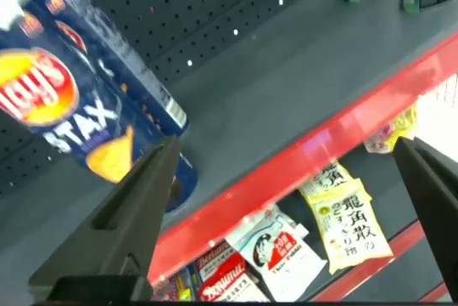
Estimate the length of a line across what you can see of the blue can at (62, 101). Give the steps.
Real size ≈ 6.1 cm
Edge pixels: (33, 132), (94, 69)
Size in pixels = √((94 - 33)² + (132 - 69)²) = 88 px
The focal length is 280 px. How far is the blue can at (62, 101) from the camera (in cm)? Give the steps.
Depth = focal length × real size / size in pixels = 280 × 6.1 / 88 = 19.4 cm
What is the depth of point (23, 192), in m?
0.48
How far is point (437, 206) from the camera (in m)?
0.09
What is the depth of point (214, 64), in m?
0.48
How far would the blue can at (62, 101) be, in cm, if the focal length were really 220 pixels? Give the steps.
Depth = focal length × real size / size in pixels = 220 × 6.1 / 88 = 15.2 cm
